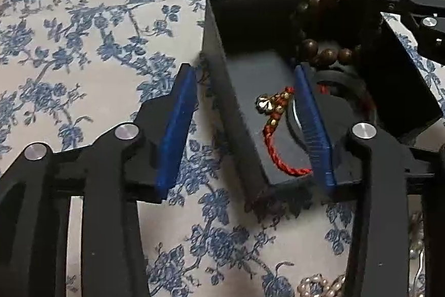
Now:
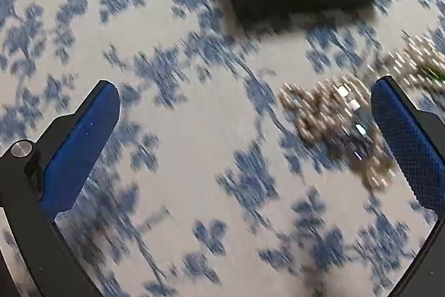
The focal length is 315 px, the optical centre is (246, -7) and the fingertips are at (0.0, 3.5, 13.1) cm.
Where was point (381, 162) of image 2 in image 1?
out of view
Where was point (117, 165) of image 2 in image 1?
out of view
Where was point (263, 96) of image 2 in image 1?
[280, 291]
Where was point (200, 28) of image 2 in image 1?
[205, 219]
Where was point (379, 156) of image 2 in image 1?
out of view
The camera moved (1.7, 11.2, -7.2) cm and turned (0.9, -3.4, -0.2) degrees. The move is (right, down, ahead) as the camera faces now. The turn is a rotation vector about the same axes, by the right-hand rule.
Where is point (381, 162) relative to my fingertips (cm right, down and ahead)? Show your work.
Match in image 1: out of view, so can't triangulate
Depth by eye ≈ 15.0 cm
Right of the camera ≈ 7.8 cm
Down from the camera ≈ 9.8 cm
From the fingertips = (right, down, depth) - fingertips = (7.8, 9.8, 15.0) - (0.0, 3.5, 13.1) = (7.8, 6.3, 1.9) cm
Between the fingers? no
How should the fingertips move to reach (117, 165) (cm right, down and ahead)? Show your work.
Match in image 1: out of view, so can't triangulate
Depth by eye ≈ 14.1 cm
Right of the camera ≈ -7.0 cm
Down from the camera ≈ 9.3 cm
From the fingertips = (right, down, depth) - fingertips = (-7.0, 9.3, 14.1) - (0.0, 3.5, 13.1) = (-7.0, 5.8, 1.0) cm
Between the fingers? no
